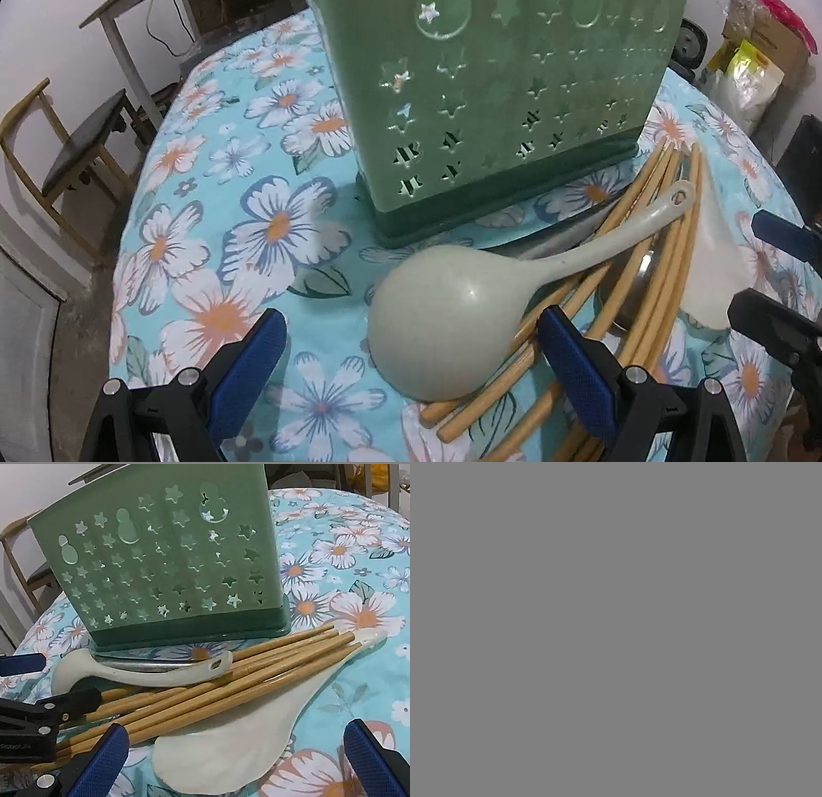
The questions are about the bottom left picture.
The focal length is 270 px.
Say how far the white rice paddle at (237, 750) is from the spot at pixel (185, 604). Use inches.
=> 4.4 inches.
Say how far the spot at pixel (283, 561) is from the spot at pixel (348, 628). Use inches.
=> 4.8 inches.
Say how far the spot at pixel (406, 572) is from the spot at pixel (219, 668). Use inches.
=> 8.0 inches.
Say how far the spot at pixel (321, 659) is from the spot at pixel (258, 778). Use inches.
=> 3.1 inches.
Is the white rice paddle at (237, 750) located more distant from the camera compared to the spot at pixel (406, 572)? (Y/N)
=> N.
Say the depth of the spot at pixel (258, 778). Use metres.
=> 0.111 metres.
